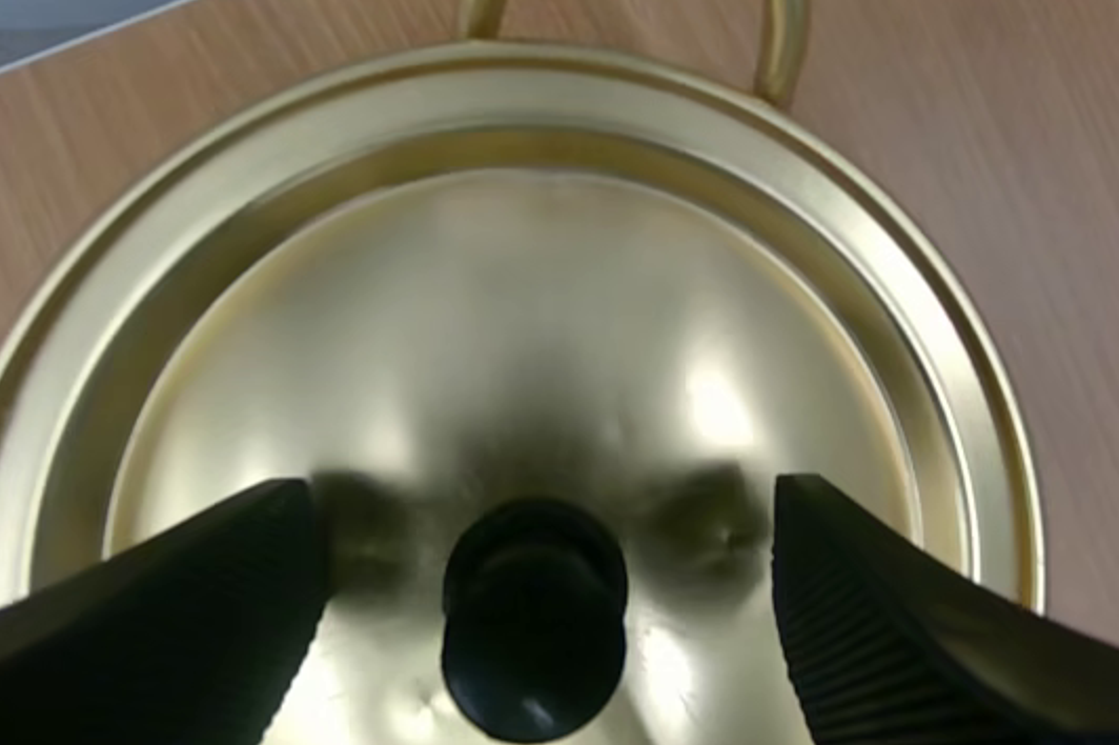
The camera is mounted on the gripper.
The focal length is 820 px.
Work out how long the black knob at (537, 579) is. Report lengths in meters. 0.034
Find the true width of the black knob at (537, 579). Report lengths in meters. 0.023
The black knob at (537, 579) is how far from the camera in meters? 0.105
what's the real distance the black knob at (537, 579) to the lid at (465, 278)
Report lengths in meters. 0.054
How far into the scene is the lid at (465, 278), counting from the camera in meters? 0.138
